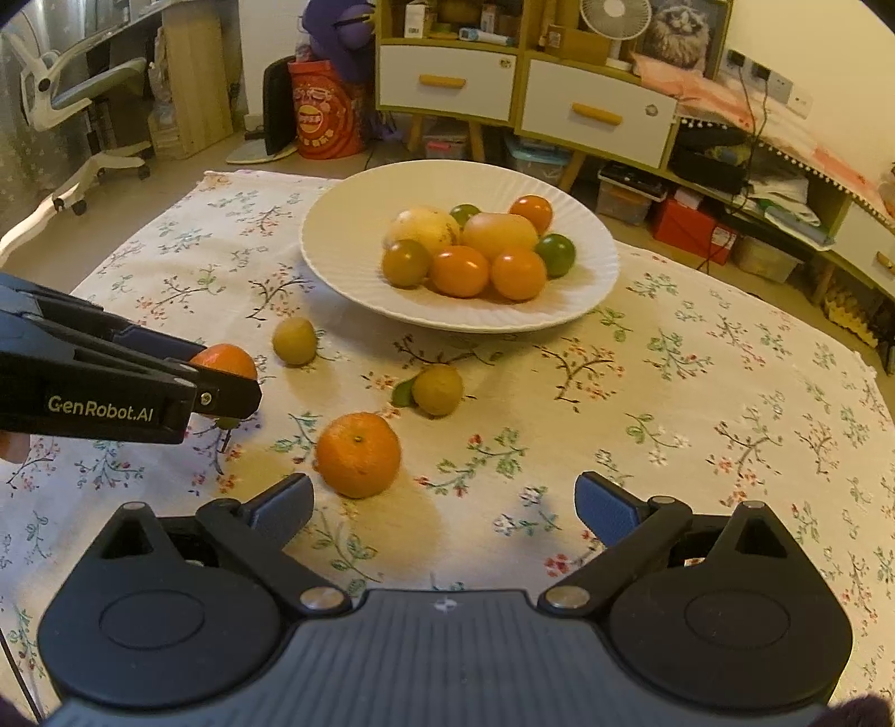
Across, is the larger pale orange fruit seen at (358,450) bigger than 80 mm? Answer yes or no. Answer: No
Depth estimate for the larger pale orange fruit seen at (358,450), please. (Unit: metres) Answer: Roughly 0.169 m
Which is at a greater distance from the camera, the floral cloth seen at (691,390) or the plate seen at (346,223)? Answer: The plate
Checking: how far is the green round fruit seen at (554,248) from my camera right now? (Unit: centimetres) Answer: Roughly 24.6 cm
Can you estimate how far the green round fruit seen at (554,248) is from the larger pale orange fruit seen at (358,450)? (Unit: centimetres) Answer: Roughly 17.2 cm
